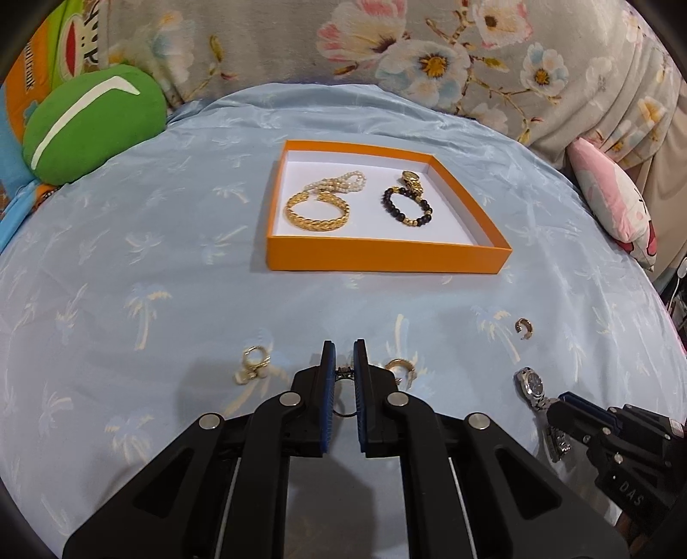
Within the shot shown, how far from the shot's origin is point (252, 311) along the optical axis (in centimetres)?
16.4

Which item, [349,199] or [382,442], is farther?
[349,199]

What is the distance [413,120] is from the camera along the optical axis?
1.481 ft

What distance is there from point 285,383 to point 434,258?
0.140 meters

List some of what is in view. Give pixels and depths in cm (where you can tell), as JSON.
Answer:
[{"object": "silver ring", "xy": [344, 376]}, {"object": "gold bracelet", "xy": [318, 213]}, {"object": "pink pillow", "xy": [614, 207]}, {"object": "black bead bracelet", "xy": [408, 207]}, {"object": "orange tray", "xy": [387, 260], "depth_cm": 19.4}, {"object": "green cushion", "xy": [90, 129]}]

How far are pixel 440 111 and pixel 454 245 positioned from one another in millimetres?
552

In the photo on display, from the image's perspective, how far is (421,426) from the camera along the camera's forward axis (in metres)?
0.064

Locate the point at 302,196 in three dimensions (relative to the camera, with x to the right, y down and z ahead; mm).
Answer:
(-42, -84, 254)

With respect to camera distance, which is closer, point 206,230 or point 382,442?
point 382,442

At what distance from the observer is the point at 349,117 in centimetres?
43.6

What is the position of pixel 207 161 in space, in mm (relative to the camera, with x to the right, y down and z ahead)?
(-192, -167, 310)

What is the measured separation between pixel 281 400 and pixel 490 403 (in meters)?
0.138

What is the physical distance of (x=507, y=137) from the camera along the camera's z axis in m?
0.550

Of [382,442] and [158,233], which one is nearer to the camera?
[382,442]

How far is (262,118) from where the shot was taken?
41.7 centimetres

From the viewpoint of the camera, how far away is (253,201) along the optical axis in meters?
0.252

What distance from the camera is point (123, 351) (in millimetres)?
125

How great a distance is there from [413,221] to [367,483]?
22.5 cm
